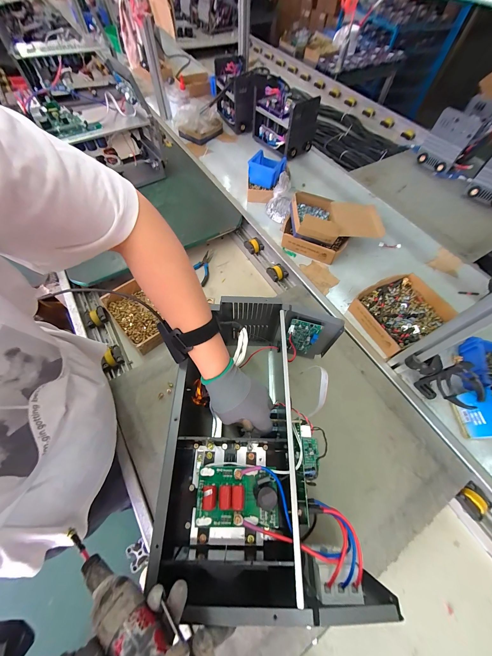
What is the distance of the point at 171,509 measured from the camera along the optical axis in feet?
1.125

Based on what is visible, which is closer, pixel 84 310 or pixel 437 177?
pixel 84 310

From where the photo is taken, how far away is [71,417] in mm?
333

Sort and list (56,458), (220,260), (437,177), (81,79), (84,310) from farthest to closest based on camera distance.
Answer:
(81,79), (437,177), (220,260), (84,310), (56,458)

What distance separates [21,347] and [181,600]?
30.1 centimetres

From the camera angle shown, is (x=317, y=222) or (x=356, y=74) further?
(x=356, y=74)

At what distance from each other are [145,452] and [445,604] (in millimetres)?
676

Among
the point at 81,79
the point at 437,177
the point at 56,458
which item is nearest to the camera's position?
the point at 56,458

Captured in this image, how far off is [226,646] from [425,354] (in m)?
0.633

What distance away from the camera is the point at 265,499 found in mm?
324

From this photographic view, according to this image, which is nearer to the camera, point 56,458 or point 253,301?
point 56,458

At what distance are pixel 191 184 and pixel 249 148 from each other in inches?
14.73

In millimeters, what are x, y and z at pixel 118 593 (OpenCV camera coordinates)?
(-127, 265, 241)

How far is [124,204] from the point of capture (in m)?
0.246

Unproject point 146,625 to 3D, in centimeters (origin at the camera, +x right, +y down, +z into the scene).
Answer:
(-9.4, 28.0, 22.6)

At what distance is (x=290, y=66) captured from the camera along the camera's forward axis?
1598 mm

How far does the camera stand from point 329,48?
153.6cm

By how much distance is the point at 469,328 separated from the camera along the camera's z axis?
1.358ft

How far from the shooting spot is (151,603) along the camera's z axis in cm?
23.9

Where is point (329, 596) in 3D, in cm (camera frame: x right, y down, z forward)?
(10.7, 34.3, 30.9)

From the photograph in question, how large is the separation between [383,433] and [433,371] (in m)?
0.178

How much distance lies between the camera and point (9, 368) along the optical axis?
0.733 feet

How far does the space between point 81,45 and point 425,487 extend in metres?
2.130
